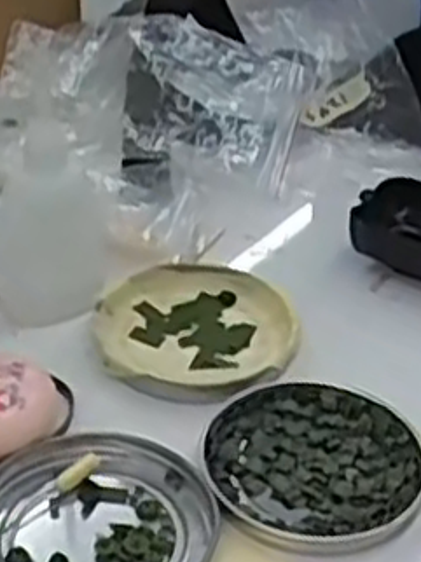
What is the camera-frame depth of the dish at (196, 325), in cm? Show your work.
Edge pixels: (93, 333), (300, 333)
Actual span across the view ≈ 8.4 cm
Span in pixels = 300 - 93 = 207 px
Focal length ≈ 1120 px
Depth = focal length × actual span / span in pixels = 1120 × 8.4 / 207 = 45.4 cm
